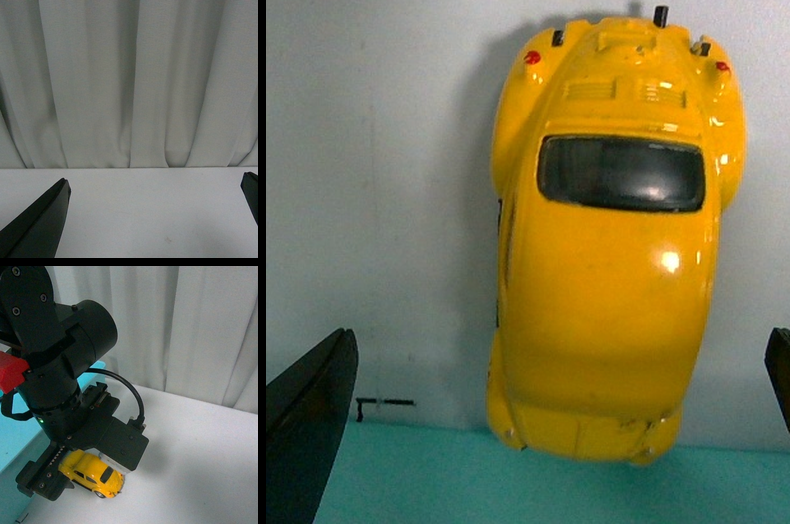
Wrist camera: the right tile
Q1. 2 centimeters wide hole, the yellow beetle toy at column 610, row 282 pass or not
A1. no

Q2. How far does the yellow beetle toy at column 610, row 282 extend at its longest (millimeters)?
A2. 83 millimeters

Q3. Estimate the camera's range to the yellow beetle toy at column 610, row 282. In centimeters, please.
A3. 7.8 centimeters

